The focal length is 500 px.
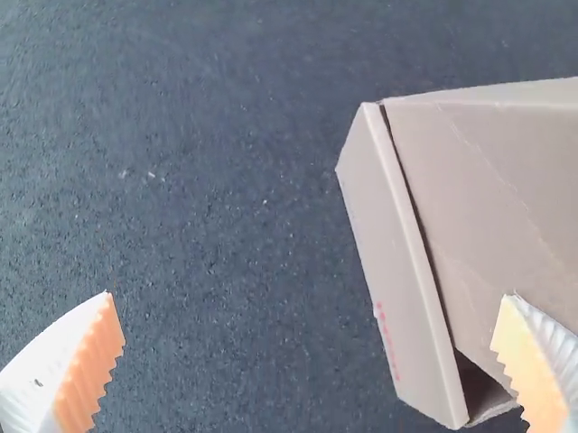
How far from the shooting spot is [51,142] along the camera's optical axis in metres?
0.253

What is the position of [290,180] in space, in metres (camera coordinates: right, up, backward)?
(-0.011, 0.023, -0.259)

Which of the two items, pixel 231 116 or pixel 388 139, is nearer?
pixel 388 139

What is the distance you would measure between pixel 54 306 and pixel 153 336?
6.1cm

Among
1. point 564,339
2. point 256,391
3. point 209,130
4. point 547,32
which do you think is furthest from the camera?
point 547,32

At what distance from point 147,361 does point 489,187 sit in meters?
0.186

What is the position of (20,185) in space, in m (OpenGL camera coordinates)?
(-0.172, 0.024, -0.246)

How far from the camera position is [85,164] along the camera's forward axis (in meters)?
0.252

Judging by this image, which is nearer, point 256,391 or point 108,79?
point 256,391

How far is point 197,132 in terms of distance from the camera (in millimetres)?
261

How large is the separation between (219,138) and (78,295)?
0.377 ft

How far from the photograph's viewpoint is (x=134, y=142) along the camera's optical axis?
0.257 meters

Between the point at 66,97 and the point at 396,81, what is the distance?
0.199 metres

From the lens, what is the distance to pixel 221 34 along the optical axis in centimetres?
27.6

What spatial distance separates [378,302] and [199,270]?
0.296 ft

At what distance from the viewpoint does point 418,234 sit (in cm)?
17.5

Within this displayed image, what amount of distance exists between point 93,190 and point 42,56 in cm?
11.2

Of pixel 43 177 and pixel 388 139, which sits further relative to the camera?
pixel 43 177

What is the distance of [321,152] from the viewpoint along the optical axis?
264 millimetres

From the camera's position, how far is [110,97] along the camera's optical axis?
262mm

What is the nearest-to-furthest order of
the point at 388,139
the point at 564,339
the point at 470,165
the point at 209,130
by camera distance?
the point at 564,339 < the point at 470,165 < the point at 388,139 < the point at 209,130

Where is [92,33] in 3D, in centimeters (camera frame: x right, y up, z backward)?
(-14.2, 12.5, -27.1)

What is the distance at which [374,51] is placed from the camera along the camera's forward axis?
281 millimetres
